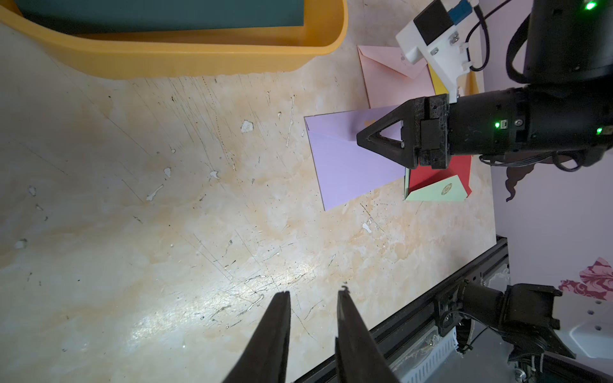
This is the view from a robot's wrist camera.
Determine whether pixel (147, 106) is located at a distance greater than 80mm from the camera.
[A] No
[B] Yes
[B] Yes
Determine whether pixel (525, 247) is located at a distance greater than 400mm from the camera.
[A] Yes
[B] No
[A] Yes
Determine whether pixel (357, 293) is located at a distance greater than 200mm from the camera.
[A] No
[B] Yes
[B] Yes
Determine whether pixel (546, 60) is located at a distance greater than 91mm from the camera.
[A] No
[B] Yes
[B] Yes
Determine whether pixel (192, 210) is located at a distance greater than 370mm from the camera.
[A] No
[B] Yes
[A] No
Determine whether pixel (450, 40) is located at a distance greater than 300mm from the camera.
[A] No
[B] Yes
[A] No
